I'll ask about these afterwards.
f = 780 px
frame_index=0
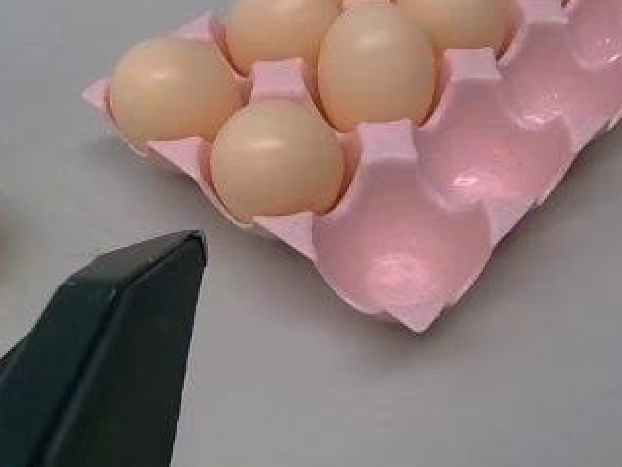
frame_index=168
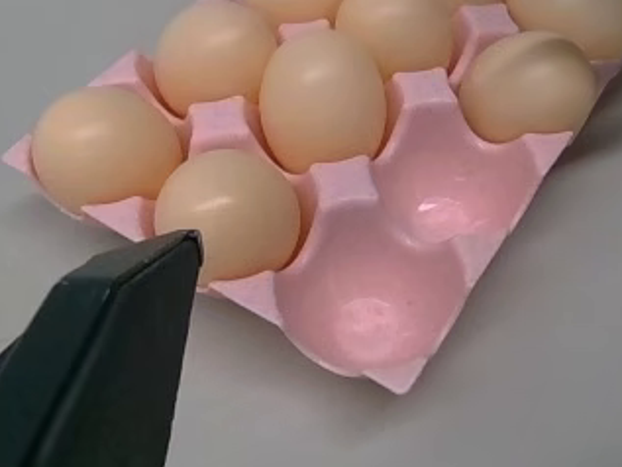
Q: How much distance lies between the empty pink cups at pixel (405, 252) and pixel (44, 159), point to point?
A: ~101 mm
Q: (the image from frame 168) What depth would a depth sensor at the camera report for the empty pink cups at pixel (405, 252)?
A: ~214 mm
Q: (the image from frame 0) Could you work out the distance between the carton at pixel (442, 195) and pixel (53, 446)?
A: ~179 mm
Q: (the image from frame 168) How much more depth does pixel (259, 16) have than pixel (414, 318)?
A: ~41 mm
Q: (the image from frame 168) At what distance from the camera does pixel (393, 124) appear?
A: ~236 mm
